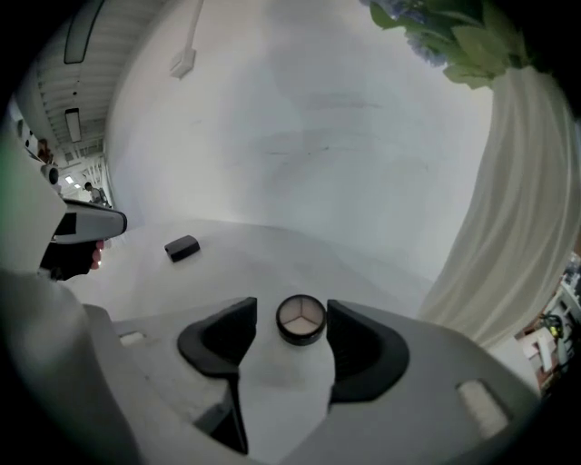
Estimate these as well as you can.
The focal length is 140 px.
Range to the surface at 384,263?
Roughly 20.8 cm
Of the round compact near 301,320 and the surface at 361,136, which one is farther from the camera?
The surface at 361,136
How far is the surface at 361,136 to the round compact near 301,320?
Roughly 29.1 cm
If I'm looking through this camera, how far away is the surface at 321,239?
Roughly 30.9 cm
Tell me which of the surface at 373,296 and the surface at 285,242 is more distant from the lens.
The surface at 285,242
